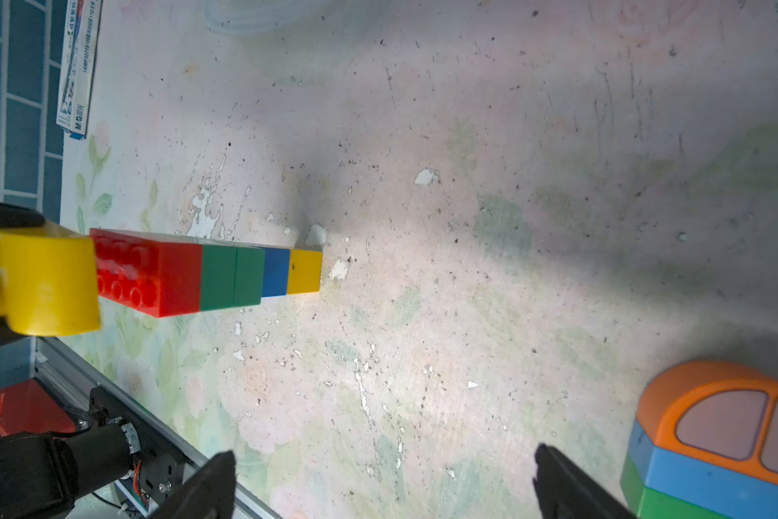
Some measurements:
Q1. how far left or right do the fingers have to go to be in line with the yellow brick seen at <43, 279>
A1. Left 11.4 cm

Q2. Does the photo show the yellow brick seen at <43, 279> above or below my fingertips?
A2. Above

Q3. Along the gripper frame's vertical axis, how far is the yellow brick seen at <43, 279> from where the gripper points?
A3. Up 4.1 cm

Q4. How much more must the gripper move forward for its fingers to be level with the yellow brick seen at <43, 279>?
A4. Around 3.2 cm

